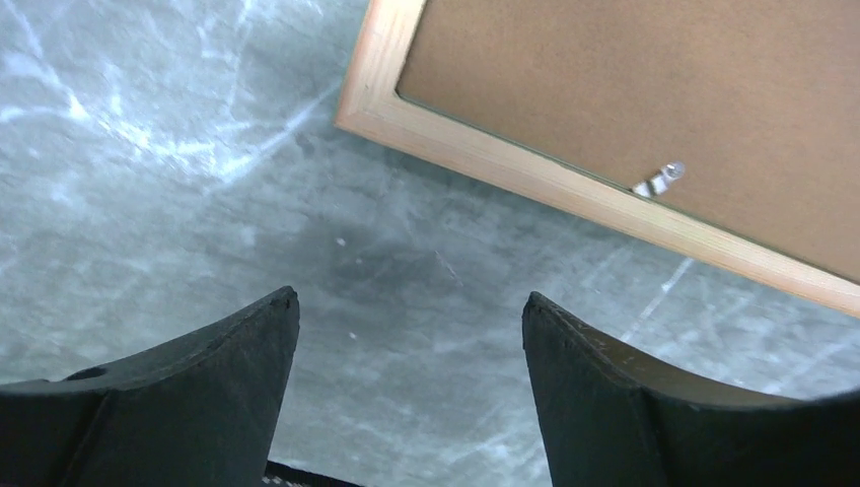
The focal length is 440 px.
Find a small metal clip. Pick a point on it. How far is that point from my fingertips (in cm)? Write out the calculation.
Where the fingertips would meet: at (410, 297), depth ≈ 14.9 cm
Small metal clip: at (652, 187), depth ≈ 17.4 cm
Ahead = object depth - fingertip depth = 17.4 - 14.9 = 2.5 cm
Right of the fingertips ≈ 9.6 cm
Down from the fingertips ≈ -4.1 cm
Distance = √(ahead² + right² + down²) = √(2.5² + 9.6² + (-4.1)²) = 10.7 cm
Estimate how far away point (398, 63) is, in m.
0.131
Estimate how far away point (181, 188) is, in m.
0.153
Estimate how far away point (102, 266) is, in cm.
15.9
